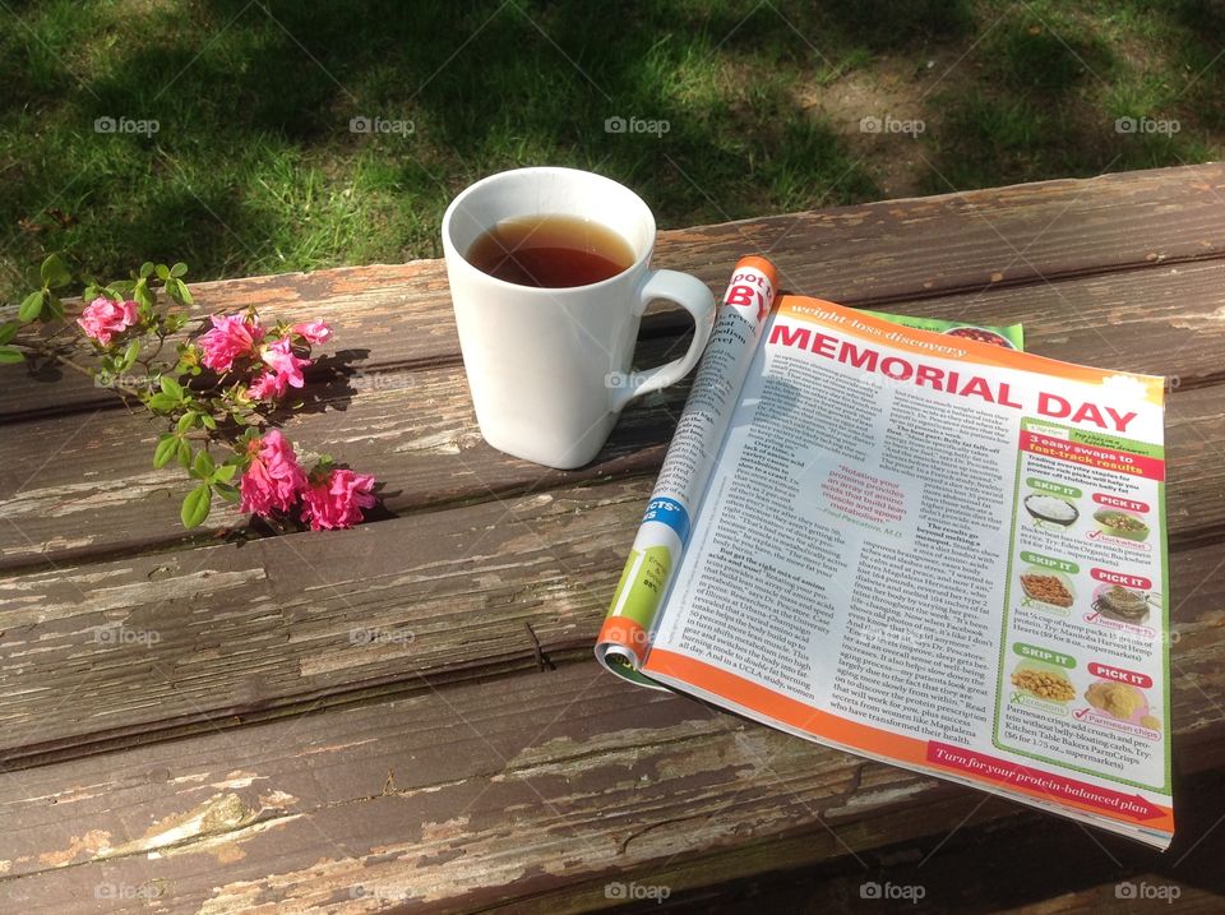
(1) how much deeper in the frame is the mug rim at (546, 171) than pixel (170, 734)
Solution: Roughly 0.075 m
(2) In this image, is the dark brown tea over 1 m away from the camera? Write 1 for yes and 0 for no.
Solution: 0
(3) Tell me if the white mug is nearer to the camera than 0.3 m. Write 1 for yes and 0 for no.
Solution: 0
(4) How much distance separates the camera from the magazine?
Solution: Roughly 0.540 m
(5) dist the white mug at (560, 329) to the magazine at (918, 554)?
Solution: Roughly 0.163 m
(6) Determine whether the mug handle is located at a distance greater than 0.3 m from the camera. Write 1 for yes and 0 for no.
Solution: 1
